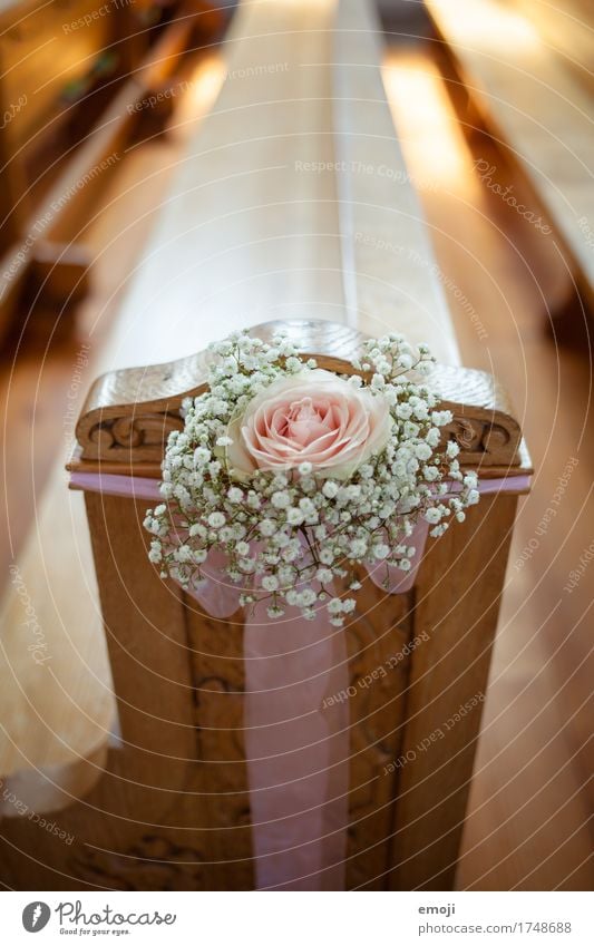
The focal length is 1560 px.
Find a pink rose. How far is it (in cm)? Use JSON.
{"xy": [309, 427], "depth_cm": 96.0}
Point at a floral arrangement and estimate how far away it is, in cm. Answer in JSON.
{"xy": [305, 473], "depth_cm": 93.9}
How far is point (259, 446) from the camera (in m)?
0.965
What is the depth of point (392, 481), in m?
0.978
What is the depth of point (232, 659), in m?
1.215
